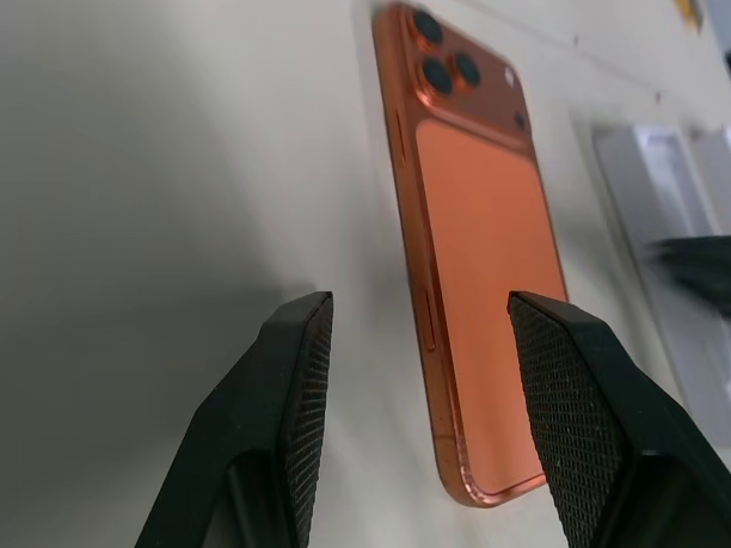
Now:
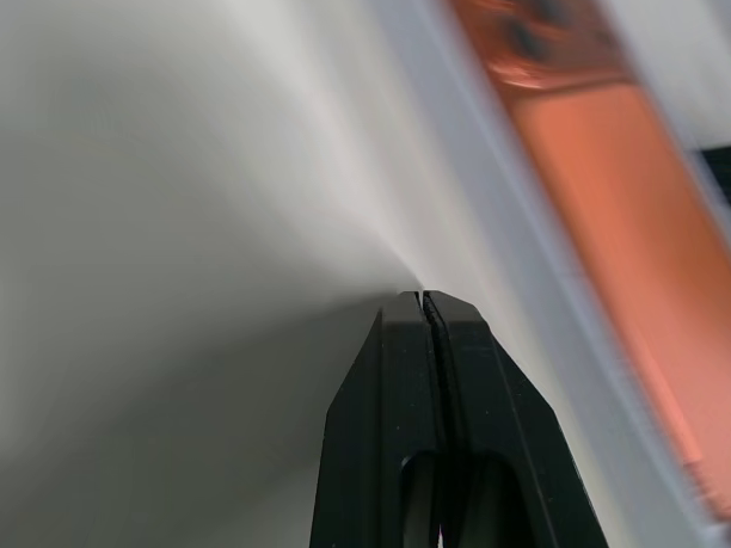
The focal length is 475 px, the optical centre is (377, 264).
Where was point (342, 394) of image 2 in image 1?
on the gripper
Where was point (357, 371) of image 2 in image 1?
on the gripper
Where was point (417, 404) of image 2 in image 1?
on the gripper
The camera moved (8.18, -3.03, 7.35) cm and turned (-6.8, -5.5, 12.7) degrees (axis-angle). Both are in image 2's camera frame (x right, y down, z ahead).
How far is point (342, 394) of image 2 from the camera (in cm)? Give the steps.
Same point in image 1: it moves with the camera, so can't triangulate
Estimated depth ≈ 6.5 cm
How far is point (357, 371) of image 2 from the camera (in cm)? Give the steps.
Same point in image 1: it moves with the camera, so can't triangulate
Estimated depth ≈ 6.8 cm
